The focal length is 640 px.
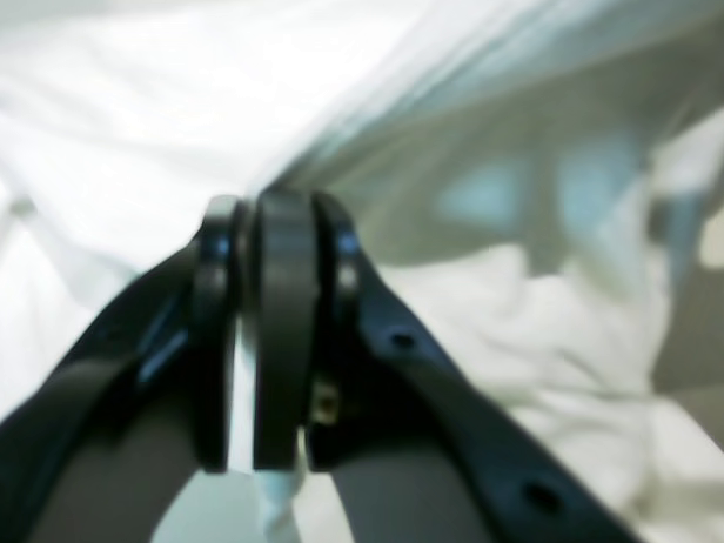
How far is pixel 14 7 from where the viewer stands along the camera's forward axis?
28.3cm

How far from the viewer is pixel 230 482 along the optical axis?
217 millimetres

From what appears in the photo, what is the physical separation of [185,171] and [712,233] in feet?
0.674

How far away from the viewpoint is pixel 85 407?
0.068 metres

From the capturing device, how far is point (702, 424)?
23.6 cm

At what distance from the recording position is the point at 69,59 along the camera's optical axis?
271mm

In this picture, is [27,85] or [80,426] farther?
[27,85]

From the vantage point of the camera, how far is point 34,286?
234 mm

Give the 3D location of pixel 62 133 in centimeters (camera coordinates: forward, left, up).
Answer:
(24.9, 12.3, 5.7)

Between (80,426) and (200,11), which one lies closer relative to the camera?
(80,426)

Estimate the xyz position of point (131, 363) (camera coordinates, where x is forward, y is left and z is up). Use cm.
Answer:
(7.7, 2.9, -1.2)

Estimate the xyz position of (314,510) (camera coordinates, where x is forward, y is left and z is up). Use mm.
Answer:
(216, 17, -81)

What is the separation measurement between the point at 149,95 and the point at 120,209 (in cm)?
6.2

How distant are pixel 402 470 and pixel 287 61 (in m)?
0.235

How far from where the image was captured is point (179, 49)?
0.278 meters

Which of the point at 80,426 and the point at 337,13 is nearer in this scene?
the point at 80,426

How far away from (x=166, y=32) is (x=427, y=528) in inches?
10.50

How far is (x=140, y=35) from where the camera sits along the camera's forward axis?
279mm

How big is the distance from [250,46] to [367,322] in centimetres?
22.4

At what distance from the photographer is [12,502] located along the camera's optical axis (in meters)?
0.055

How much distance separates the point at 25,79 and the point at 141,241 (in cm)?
10.4
